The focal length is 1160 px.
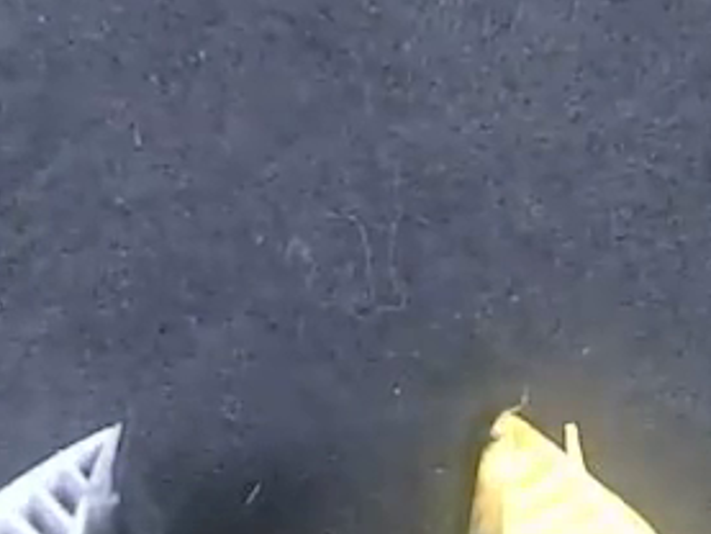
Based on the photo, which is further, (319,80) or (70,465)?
(319,80)

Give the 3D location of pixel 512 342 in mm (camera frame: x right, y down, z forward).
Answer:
(19, 9, 147)

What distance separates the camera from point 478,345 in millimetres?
146

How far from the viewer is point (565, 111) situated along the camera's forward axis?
0.146 m

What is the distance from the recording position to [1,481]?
5.22 inches

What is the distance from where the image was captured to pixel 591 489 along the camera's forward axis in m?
0.119

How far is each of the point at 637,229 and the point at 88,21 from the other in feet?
0.235

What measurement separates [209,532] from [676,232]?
0.227 feet

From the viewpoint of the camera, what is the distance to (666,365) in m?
0.152

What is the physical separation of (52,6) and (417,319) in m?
0.056

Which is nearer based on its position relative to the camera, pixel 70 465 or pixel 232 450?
pixel 70 465

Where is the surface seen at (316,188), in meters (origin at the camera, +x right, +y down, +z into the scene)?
(-0.005, -0.009, 0.139)

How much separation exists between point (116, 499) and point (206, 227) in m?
0.036

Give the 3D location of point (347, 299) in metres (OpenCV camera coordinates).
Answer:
(-0.001, 0.004, 0.141)

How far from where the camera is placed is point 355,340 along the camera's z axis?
0.142 m

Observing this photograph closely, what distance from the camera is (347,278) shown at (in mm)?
141

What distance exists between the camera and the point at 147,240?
0.134m

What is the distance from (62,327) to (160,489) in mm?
23

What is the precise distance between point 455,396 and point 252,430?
2.6 cm

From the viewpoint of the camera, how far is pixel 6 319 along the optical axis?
0.131m
